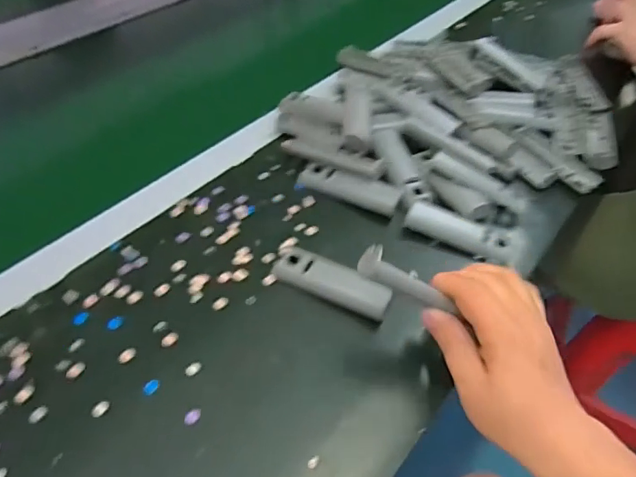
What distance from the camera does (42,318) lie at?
0.41 m

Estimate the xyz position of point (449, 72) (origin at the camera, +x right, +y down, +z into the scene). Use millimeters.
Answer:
(172, -217, 631)

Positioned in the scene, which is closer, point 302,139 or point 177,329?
point 177,329

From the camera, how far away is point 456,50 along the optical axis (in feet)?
2.13

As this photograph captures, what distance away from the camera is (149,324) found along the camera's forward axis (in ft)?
1.35

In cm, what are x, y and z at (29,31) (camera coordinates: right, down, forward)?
(-44.9, -32.6, 81.7)

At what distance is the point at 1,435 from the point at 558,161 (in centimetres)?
55.9

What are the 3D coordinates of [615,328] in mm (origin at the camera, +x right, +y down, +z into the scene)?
(631, 191, 1013)

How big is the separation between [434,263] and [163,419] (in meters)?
0.27

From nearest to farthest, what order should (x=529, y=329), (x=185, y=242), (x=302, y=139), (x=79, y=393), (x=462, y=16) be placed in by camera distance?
1. (x=529, y=329)
2. (x=79, y=393)
3. (x=185, y=242)
4. (x=302, y=139)
5. (x=462, y=16)

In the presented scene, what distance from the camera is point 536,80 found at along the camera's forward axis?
627mm

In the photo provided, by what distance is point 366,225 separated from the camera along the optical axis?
1.605 ft

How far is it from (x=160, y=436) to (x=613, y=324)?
985mm

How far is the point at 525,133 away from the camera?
577mm

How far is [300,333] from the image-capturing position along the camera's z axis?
41.1 cm

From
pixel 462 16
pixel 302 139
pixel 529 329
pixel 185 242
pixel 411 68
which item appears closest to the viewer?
pixel 529 329

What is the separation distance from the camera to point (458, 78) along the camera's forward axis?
624mm

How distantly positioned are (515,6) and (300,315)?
2.346ft

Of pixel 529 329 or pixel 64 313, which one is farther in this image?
pixel 64 313

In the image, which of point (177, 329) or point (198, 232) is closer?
point (177, 329)

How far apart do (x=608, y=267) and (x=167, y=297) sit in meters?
0.72

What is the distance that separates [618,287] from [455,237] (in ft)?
1.65

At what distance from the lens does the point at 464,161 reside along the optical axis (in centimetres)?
50.9
